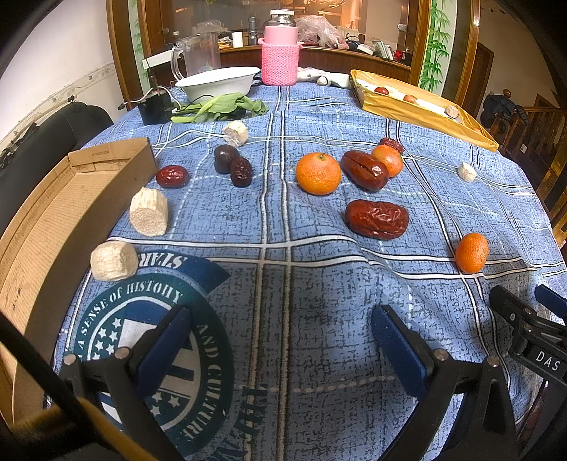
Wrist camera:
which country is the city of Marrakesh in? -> Marrakesh is in Morocco.
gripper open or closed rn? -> Open, fingers apart
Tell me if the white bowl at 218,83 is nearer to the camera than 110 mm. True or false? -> False
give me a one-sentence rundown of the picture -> A robot gripper reaches over a cloth-covered table scattered with small oranges, red dates and pale wrapped pieces, with a cardboard box on the left and a pink-sleeved jar at the back.
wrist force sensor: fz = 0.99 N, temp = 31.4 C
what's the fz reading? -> 0.99 N
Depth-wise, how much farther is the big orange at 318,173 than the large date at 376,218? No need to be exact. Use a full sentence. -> With the large date at 376,218 set to zero depth, the big orange at 318,173 sits at 22 mm.
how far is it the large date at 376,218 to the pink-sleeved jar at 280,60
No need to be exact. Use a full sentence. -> From the large date at 376,218 to the pink-sleeved jar at 280,60 it is 402 mm.
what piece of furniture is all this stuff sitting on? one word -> Table
